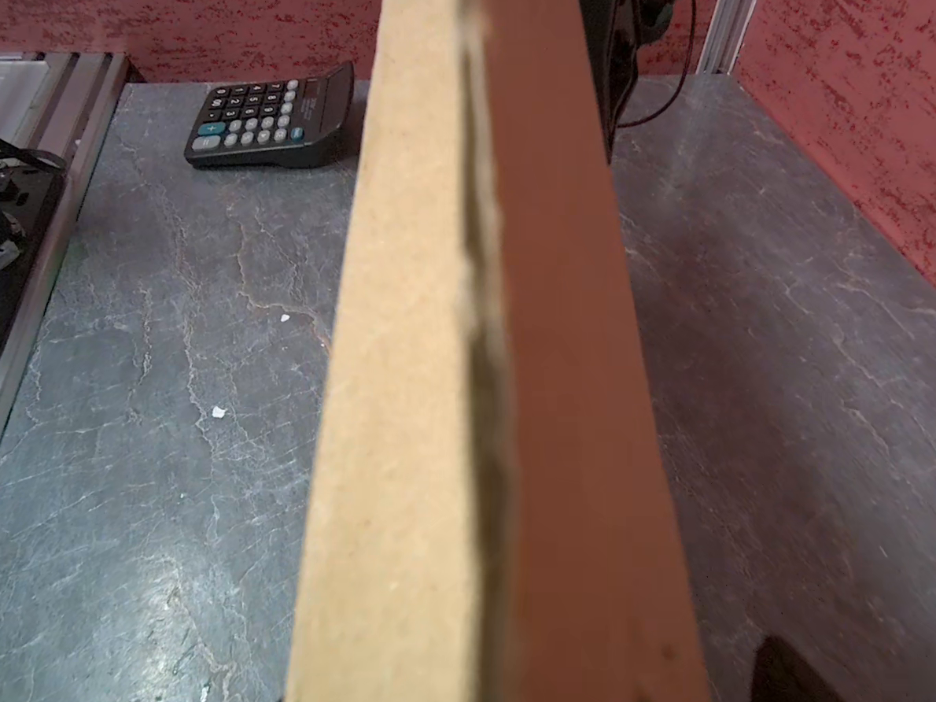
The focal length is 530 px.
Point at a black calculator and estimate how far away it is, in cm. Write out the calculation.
Location: (260, 123)
Opposite edges: (187, 140), (348, 111)
Size in the image = √((348 - 187)² + (140 - 111)²) = 164 px
Actual size ≈ 14.4 cm
Distance = focal length · actual size / size in the image = 530 · 14.4 / 164 = 46.5 cm
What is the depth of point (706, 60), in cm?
75.7
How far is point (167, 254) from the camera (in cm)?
40.6
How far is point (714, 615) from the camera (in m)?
0.294
